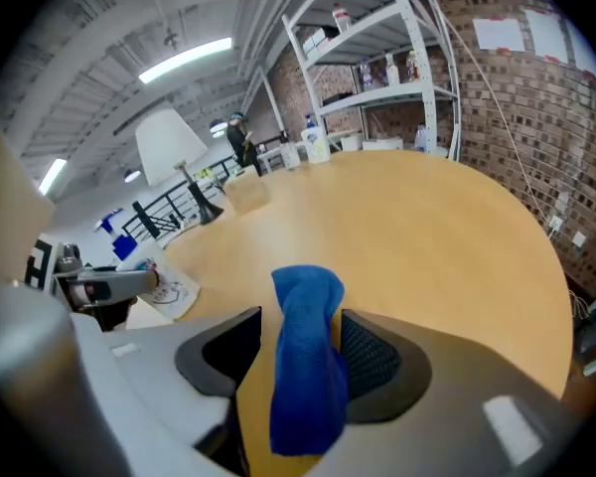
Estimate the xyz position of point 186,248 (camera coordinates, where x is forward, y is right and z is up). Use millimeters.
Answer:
(366, -311, -29)

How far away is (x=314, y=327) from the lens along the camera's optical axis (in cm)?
8.7

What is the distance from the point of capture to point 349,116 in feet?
4.56

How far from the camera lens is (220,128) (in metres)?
3.13

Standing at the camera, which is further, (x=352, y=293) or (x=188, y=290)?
(x=188, y=290)

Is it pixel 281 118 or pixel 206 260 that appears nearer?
pixel 206 260

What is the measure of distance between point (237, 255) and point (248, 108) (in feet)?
16.73

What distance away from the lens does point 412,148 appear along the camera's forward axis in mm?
826

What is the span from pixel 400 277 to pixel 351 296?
0.180 ft

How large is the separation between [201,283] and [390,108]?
1.73 metres

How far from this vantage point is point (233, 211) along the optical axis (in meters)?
0.45

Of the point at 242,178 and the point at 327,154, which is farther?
the point at 327,154

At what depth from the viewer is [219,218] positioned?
0.46 meters

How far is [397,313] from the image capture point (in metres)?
0.11

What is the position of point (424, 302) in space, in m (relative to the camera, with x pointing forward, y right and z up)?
(0.104, 0.113, -0.058)

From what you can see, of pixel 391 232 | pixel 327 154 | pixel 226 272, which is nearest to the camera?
pixel 391 232

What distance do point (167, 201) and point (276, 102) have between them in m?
3.04

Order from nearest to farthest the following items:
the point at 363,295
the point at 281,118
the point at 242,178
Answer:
the point at 363,295, the point at 242,178, the point at 281,118

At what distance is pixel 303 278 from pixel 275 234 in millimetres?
165

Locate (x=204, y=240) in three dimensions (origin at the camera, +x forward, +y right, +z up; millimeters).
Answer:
(361, -246, -7)

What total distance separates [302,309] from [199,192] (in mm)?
513

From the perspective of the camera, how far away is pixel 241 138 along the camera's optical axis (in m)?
1.88

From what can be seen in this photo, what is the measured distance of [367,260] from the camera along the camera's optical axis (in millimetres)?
162
